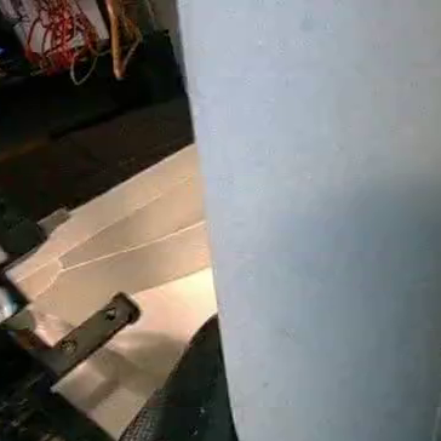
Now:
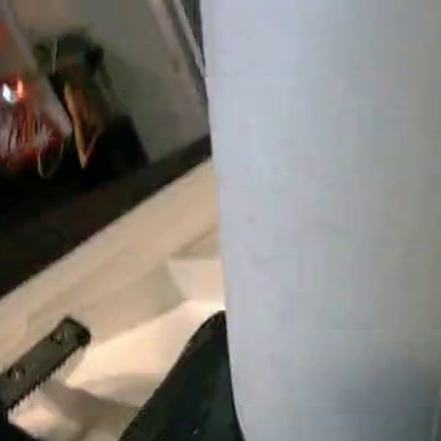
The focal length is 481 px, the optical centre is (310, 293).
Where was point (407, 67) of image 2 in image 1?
out of view
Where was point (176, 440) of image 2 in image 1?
on the gripper
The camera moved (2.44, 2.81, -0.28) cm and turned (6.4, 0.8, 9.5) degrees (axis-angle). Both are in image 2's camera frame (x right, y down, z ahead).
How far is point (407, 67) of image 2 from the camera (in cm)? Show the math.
Match in image 1: out of view, so can't triangulate
Depth by eye ≈ 4.2 cm
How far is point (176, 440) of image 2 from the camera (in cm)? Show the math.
Match in image 1: it moves with the camera, so can't triangulate
Depth by eye ≈ 6.3 cm
